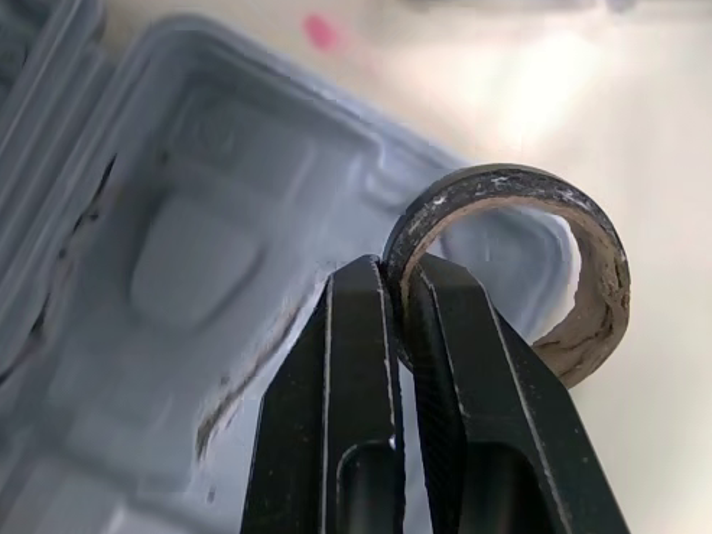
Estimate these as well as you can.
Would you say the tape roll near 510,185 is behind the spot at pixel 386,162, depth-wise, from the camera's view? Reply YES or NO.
NO

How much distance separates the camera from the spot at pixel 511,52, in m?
Approx. 0.159 m

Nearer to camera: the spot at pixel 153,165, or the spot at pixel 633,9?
The spot at pixel 153,165

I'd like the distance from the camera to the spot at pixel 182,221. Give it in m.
Approx. 0.146 m

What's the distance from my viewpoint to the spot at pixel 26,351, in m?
Approx. 0.134 m

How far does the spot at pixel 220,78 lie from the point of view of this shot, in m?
Approx. 0.132 m

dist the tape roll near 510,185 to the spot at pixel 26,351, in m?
Approx. 0.119 m

